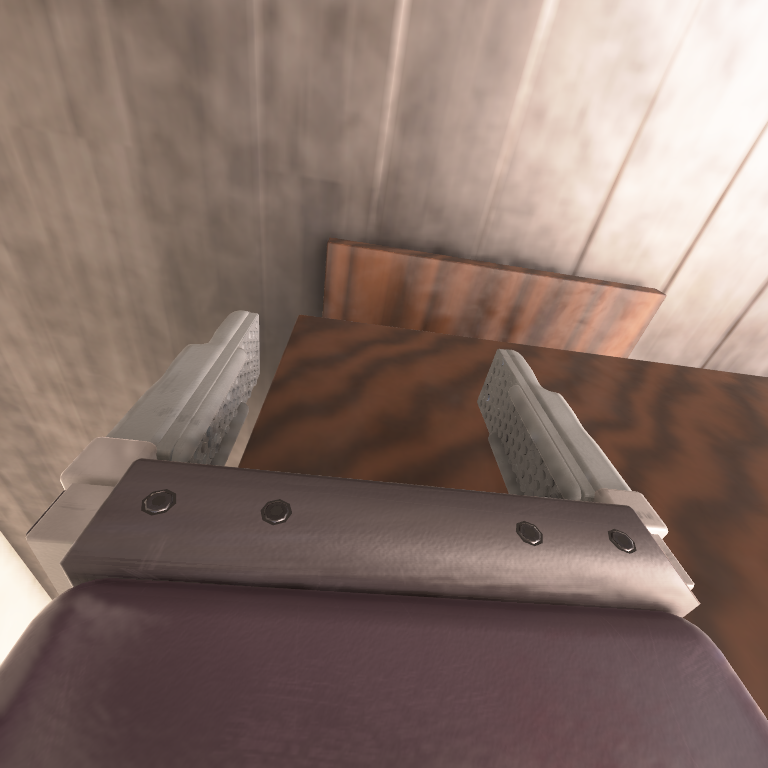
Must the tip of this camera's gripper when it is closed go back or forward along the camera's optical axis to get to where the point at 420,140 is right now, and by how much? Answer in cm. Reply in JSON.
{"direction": "forward", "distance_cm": 26.2}

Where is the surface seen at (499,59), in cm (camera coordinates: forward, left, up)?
(37.6, -11.8, 33.2)

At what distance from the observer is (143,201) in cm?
44.5

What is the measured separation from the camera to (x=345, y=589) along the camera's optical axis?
0.053 metres

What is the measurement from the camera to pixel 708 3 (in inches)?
14.01

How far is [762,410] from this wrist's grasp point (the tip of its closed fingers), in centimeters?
29.9

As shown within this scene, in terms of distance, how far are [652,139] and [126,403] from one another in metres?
0.827

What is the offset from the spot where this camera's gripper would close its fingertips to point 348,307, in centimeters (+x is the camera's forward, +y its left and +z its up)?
(33.6, 4.4, 9.2)

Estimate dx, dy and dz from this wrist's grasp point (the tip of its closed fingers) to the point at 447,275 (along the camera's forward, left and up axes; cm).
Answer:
(31.4, -8.3, 12.8)

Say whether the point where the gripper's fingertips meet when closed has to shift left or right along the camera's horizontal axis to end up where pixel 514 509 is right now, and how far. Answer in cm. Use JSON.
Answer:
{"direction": "right", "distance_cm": 2.7}

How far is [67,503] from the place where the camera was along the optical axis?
6.5 centimetres

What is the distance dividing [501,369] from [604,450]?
0.329 ft

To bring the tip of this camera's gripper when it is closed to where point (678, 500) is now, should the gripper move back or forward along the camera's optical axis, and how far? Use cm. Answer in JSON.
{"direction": "forward", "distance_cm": 2.4}

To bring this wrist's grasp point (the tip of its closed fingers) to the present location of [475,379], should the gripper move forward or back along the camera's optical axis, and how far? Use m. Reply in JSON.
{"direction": "forward", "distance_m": 0.085}

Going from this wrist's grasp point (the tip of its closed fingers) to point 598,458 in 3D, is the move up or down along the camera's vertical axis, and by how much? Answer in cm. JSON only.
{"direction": "down", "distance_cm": 3.0}

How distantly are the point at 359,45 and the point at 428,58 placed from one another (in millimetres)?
70

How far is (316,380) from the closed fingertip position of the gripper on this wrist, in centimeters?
6.7

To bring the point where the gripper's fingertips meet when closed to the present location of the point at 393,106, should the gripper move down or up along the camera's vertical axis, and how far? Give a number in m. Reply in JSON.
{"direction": "up", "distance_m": 0.289}

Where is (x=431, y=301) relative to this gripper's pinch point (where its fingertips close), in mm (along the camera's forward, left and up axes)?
(333, -66, 99)

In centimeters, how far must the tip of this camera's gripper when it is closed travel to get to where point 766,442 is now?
25.9
